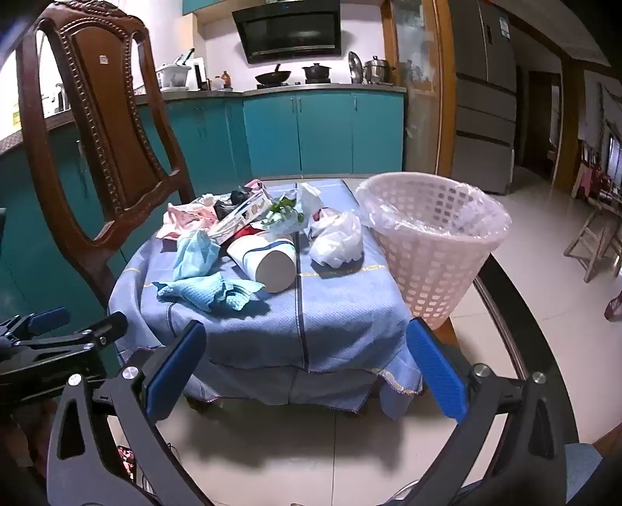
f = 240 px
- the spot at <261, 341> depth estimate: 0.236 metres
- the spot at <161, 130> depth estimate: 0.456 metres
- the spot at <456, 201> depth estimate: 0.428 metres
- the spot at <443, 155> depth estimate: 1.255 metres
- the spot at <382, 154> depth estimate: 1.875 metres
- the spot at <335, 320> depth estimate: 0.234 metres
